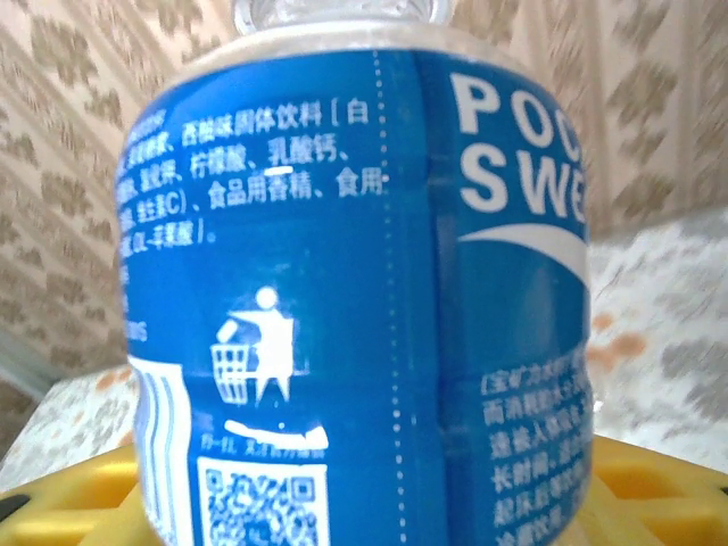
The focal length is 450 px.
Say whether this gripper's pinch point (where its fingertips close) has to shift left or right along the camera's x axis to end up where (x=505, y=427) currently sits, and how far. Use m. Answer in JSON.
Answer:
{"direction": "right", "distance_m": 0.016}

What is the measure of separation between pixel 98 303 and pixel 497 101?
0.819 meters

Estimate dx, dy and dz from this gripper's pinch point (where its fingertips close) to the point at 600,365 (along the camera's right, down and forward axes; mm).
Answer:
(233, 58, 350)

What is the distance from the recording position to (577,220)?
0.069 meters

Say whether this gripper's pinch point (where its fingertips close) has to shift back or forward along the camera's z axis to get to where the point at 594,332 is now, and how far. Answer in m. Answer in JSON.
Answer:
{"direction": "forward", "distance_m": 0.379}

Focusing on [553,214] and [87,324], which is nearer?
[553,214]

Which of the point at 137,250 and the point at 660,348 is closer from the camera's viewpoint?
the point at 137,250

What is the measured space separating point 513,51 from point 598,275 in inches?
10.69

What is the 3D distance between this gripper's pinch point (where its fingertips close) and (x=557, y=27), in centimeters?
48.3

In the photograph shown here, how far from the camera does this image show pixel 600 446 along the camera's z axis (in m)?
0.075

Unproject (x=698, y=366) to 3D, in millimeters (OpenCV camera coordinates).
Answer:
(306, 87, 405)

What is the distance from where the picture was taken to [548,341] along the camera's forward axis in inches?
2.47

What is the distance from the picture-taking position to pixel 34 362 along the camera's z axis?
830 mm

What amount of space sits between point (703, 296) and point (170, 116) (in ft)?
1.783

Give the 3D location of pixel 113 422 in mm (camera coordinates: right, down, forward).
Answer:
(-389, 229, 673)

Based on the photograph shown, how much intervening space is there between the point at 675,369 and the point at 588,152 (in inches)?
10.20

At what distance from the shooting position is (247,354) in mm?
54

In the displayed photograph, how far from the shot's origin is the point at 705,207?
543 millimetres

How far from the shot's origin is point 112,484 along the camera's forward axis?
2.61 inches

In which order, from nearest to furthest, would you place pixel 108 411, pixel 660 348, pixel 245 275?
1. pixel 245 275
2. pixel 660 348
3. pixel 108 411

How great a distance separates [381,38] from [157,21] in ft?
1.652

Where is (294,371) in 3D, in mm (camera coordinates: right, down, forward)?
(-9, 12, 53)

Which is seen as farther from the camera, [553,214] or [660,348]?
[660,348]

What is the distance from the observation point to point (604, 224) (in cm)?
58.6

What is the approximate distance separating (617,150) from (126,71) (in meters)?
0.567

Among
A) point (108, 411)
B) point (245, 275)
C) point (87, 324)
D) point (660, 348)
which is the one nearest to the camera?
point (245, 275)

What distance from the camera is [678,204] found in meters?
0.561
